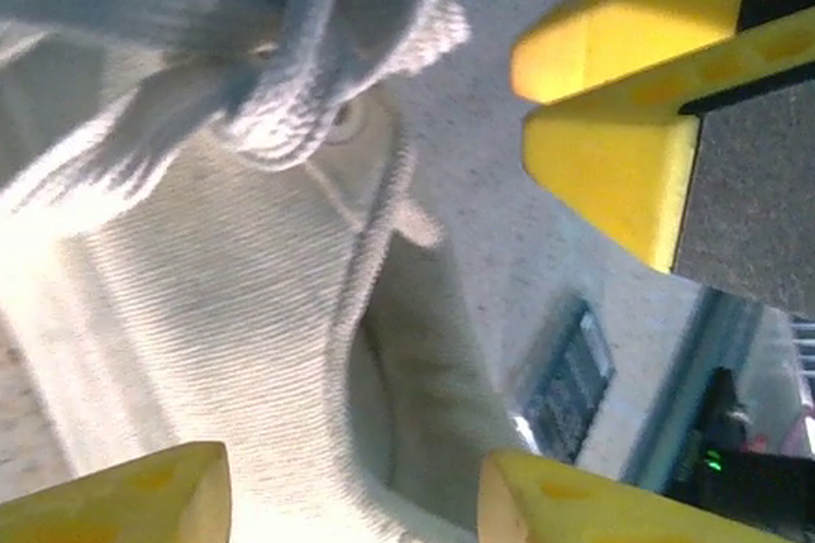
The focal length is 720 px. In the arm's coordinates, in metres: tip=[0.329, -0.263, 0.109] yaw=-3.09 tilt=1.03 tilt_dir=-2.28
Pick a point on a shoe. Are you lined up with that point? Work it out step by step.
Shoe: pixel (119, 8)
Going straight down, the gripper lands at: (19, 434)
Offset right in the image ≈ -0.025 m (measured parallel to the ground, though from here the point appears right of the landing spot)
Offset up in the image ≈ 0.065 m
Image right, in the arm's axes = (cos(yaw), sin(yaw)) = (cos(-3.09), sin(-3.09)) = (-0.999, -0.052)
Image up, in the arm's axes = (-sin(yaw), cos(yaw)) = (0.052, -0.999)
Move = offset right * image right + offset up * image up = -0.025 * (-0.999, -0.052) + 0.065 * (0.052, -0.999) = (0.028, -0.064) m
Target = tip + move = (0.329, -0.263) + (0.028, -0.064) = (0.357, -0.327) m
Distance to move = sqrt(0.028^2 + (-0.064)^2) = 0.070 m
Lined up (within 0.02 m)? 0.070 >= 0.02, so no
